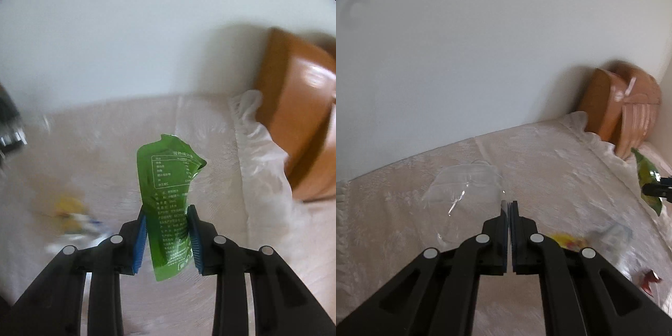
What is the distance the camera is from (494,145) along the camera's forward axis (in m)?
0.346

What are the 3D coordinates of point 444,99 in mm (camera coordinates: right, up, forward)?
(-108, 122, 263)

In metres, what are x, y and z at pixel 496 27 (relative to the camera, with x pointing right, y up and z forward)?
(-0.016, 0.244, 0.209)

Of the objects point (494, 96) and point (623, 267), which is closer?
point (623, 267)

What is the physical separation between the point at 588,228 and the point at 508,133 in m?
0.266

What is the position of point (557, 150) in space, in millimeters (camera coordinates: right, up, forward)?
(123, 42, 364)

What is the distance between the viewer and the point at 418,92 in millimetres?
229

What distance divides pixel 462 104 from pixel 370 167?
0.230m

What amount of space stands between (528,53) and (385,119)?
0.299 metres

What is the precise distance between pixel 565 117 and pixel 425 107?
388mm

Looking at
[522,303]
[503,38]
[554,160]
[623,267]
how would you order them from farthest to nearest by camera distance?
1. [554,160]
2. [503,38]
3. [623,267]
4. [522,303]

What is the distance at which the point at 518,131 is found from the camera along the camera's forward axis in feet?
1.283

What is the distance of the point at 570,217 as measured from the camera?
0.818 feet

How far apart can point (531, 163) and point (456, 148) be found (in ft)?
0.511

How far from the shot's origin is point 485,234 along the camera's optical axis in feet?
0.270

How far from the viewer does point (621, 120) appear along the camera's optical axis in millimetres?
438

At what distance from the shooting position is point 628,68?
362 mm

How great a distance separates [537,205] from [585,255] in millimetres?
201

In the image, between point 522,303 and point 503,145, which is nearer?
point 522,303

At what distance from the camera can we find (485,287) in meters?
0.168

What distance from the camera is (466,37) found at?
0.662ft

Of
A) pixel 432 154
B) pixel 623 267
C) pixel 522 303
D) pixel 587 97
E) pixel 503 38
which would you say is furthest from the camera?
pixel 587 97

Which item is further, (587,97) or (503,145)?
(587,97)
